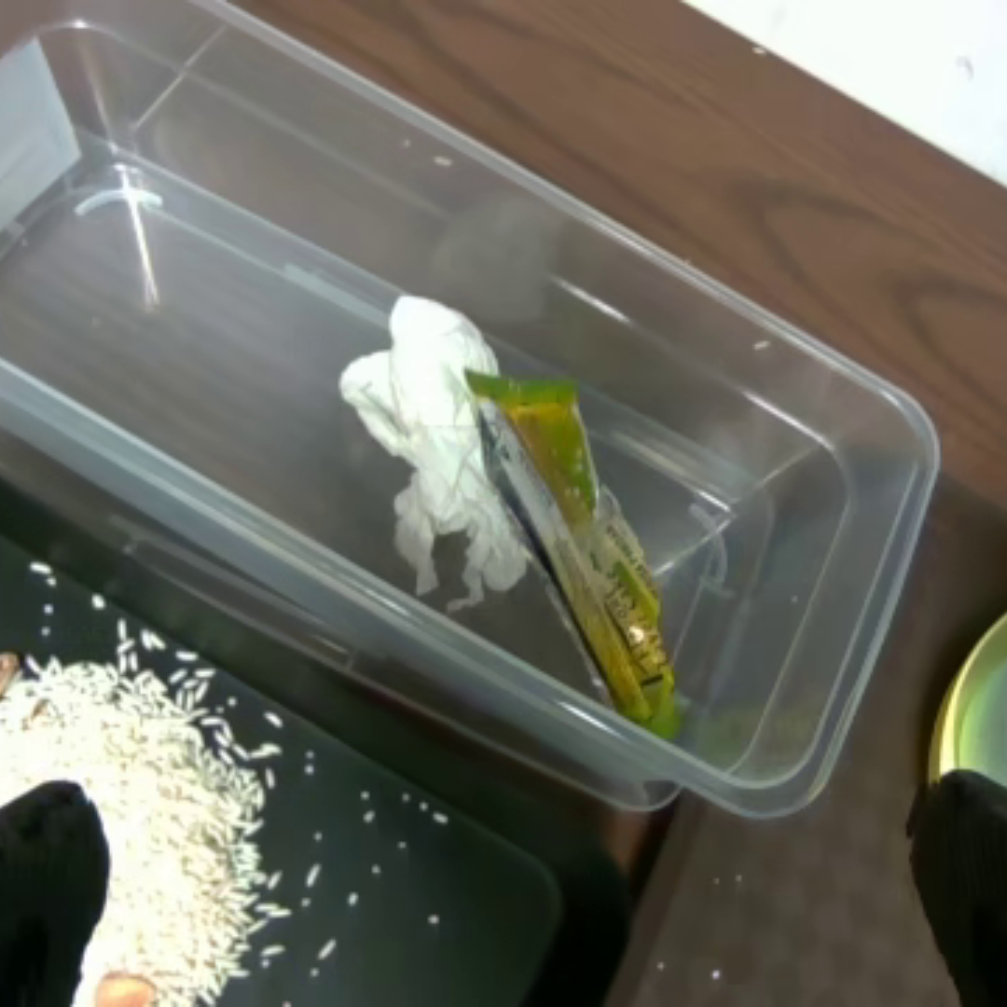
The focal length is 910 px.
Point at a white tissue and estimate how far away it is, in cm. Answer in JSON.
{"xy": [404, 390], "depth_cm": 31.1}
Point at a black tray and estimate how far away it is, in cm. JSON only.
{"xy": [499, 871], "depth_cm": 29.7}
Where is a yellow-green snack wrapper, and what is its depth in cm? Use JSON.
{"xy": [530, 420], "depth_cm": 31.0}
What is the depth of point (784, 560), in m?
0.32
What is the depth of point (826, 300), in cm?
41.7
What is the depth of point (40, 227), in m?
0.34
